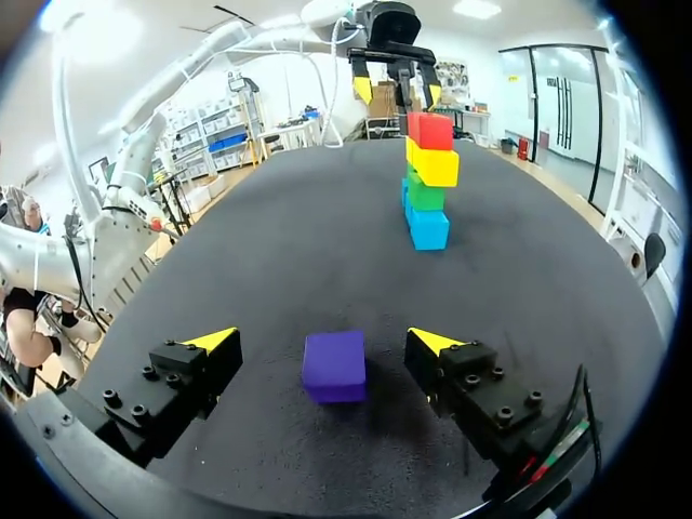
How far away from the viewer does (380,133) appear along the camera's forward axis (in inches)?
132.49

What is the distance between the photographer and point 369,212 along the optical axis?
0.27 metres

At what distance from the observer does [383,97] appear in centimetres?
320.0

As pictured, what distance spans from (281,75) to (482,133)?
411.5 cm

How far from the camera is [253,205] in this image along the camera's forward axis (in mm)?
352

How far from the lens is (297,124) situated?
221.7 cm

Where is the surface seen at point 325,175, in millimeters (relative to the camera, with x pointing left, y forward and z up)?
(9, 415, 143)

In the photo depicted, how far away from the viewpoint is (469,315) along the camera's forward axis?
0.444 ft

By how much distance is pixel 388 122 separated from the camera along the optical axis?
3.25 m

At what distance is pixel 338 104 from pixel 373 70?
94.8 centimetres

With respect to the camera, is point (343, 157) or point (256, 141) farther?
point (256, 141)

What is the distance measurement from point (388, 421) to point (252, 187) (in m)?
0.45

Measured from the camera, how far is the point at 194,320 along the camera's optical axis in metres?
0.17

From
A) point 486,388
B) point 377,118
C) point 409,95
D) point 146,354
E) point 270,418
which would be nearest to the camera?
point 486,388

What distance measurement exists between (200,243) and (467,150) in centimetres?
64.3

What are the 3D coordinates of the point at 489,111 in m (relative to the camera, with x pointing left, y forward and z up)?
(-3.202, 3.129, 2.826)

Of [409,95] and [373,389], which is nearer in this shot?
[373,389]

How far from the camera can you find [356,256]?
0.683ft

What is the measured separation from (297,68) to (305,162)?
163.10 inches

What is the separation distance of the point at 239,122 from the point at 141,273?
438.4cm

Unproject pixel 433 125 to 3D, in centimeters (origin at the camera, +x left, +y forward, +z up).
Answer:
(-8.5, 15.6, 10.5)

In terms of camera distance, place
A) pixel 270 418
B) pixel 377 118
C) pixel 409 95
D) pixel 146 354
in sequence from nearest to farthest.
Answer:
1. pixel 270 418
2. pixel 146 354
3. pixel 409 95
4. pixel 377 118
